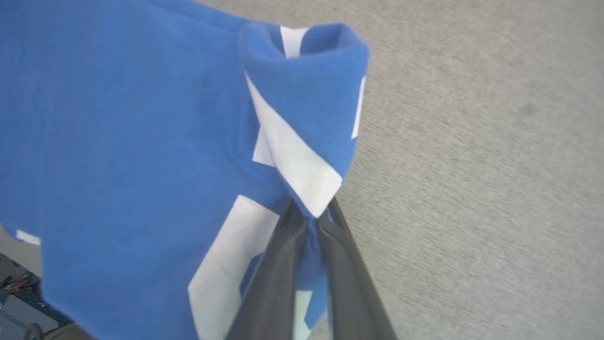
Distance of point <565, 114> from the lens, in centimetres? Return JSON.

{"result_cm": 15}

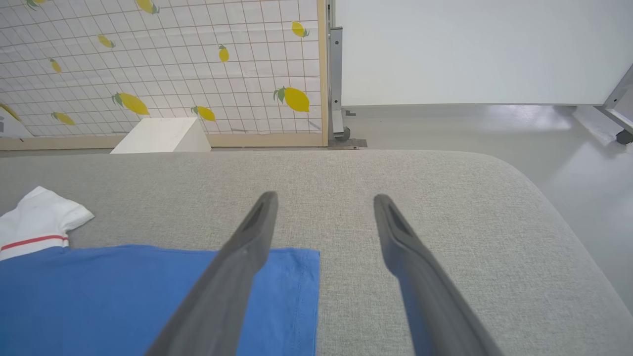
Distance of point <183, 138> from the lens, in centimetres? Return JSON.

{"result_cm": 81}

